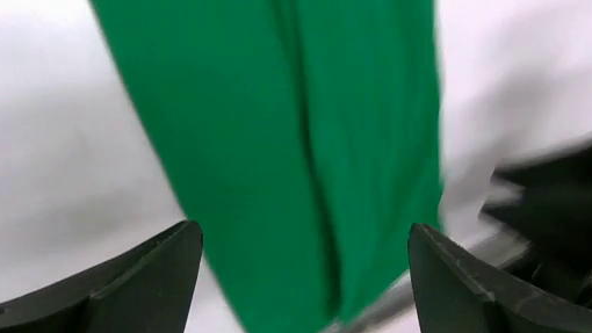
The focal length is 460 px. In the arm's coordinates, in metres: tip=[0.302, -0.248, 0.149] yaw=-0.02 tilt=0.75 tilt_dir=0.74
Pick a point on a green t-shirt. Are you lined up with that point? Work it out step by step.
Green t-shirt: pixel (293, 72)
Where the gripper would land, going straight down: (177, 134)
Offset right in the picture: about 0.072 m
Offset up in the picture: about 0.027 m
Picture right, in the arm's axes = (cos(yaw), sin(yaw)) = (cos(-0.02), sin(-0.02)) = (1.000, -0.020)
Picture up, in the arm's axes = (-sin(yaw), cos(yaw)) = (0.020, 1.000)
Move = offset right * picture right + offset up * picture up = 0.072 * (1.000, -0.020) + 0.027 * (0.020, 1.000) = (0.073, 0.026) m
New position = tip + move = (0.302, -0.248) + (0.073, 0.026) = (0.375, -0.222) m
Length of the move = sqrt(0.073^2 + 0.026^2) = 0.077 m
Lined up (within 0.02 m)? 0.077 >= 0.02, so no
